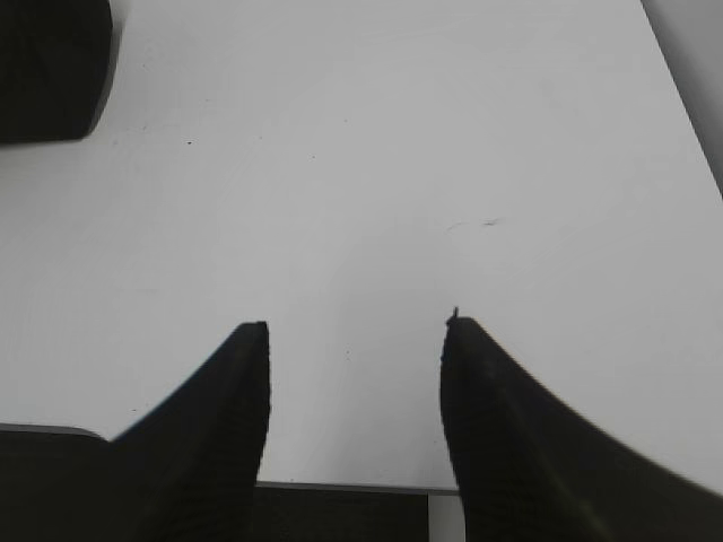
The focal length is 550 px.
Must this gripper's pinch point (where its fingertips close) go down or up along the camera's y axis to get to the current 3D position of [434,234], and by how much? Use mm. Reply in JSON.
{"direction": "up", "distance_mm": 37}

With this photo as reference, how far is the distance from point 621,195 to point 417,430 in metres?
0.246

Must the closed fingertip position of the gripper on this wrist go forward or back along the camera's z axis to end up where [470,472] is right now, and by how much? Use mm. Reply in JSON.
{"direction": "back", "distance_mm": 21}

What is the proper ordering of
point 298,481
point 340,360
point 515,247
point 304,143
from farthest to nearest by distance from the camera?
point 304,143
point 515,247
point 340,360
point 298,481

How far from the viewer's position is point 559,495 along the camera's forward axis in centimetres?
6.3

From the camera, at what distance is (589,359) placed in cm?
35.7

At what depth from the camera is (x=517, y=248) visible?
0.403 meters

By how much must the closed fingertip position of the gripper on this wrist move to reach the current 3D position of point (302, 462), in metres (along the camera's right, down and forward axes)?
(-0.034, 0.096, 0.199)

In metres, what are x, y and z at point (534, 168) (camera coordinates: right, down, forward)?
(0.137, -0.065, 0.445)

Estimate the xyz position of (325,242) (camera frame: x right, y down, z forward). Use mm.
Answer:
(-28, -6, 402)

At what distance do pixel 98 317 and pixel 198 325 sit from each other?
0.215ft

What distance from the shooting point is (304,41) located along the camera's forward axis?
0.526m

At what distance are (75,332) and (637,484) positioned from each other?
368mm

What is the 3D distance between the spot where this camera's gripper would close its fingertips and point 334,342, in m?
0.242

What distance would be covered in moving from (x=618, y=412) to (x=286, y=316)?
0.215 metres

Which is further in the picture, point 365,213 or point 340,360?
point 365,213

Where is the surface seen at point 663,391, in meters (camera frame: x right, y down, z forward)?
(0.186, 0.087, 0.347)

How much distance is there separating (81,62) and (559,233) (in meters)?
0.395

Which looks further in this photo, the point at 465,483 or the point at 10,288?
the point at 10,288

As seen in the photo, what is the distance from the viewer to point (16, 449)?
0.316 m

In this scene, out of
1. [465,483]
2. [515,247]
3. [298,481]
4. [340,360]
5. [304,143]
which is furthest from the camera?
[304,143]

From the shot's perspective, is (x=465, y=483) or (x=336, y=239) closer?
(x=465, y=483)

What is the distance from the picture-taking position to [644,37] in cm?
53.7

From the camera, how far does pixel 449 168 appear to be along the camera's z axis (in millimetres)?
443

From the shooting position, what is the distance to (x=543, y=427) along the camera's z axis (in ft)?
0.258

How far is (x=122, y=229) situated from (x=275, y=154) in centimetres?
12.8

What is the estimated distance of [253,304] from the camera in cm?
37.4
